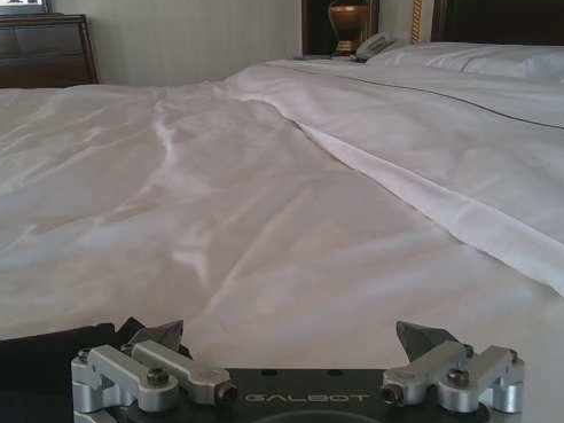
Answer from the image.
**Question:** In this picture, how far from the camera is pixel (516, 61) in feet? Tell me briefly.
**Answer:** The distance from the camera to pixel (516, 61) is 4.0 ft.

**Question:** In this picture, how far from the camera is pixel (225, 165) in feet? Tell me briefly.
**Answer:** The distance from the camera to pixel (225, 165) is 2.0 ft.

**Question:** In this picture, how far from the camera is pixel (79, 60) in feet? Tell me briefly.
**Answer:** The distance from the camera to pixel (79, 60) is 8.8 ft.

**Question:** In this picture, how far from the camera is pixel (221, 41) in feet? Tell me briefly.
**Answer:** The distance from the camera to pixel (221, 41) is 11.1 ft.

